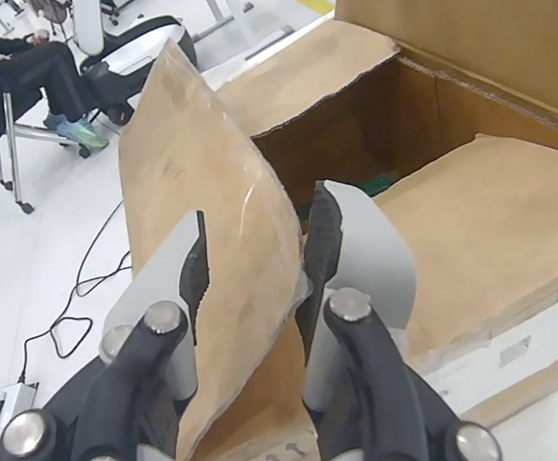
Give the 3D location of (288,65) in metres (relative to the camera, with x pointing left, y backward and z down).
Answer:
(-0.005, -0.330, -0.137)

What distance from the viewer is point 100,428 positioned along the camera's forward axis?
63mm

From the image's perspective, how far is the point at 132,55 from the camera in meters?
2.15

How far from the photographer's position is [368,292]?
98 millimetres

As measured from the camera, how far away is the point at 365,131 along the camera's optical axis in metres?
0.39

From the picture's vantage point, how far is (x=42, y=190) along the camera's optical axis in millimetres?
2211

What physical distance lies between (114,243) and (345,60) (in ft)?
5.05

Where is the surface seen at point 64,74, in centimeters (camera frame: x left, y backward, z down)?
(111.3, -193.8, -79.0)

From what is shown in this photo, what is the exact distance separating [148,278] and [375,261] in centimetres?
5.7

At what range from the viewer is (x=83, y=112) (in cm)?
205.7

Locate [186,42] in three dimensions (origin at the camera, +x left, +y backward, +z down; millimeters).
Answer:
(536, -2171, -1046)

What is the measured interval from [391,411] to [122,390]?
0.155ft

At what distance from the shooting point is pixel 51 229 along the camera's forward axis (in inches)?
75.14

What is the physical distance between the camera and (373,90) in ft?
1.18

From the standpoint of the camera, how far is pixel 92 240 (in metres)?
1.72

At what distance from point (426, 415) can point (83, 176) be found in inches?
93.23

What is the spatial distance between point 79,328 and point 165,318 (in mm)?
1536

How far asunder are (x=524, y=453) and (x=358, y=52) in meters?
0.30
